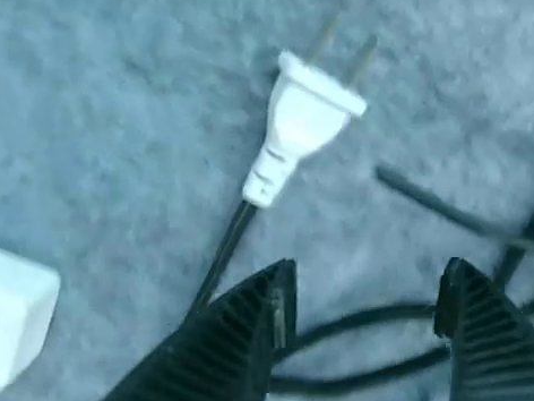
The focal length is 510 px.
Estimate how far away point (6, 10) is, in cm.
13.4
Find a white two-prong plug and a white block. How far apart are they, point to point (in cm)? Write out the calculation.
White two-prong plug: at (303, 116), depth ≈ 13.7 cm
White block: at (1, 304), depth ≈ 13.5 cm
Gap across the image ≈ 9.4 cm
Depth gap = 13.7 - 13.5 = 0.2 cm
Distance = √(gap across the image² + depth gap²) = √(9.4² + 0.2²) = 9.4 cm
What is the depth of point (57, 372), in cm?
15.9
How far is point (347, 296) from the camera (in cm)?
15.4
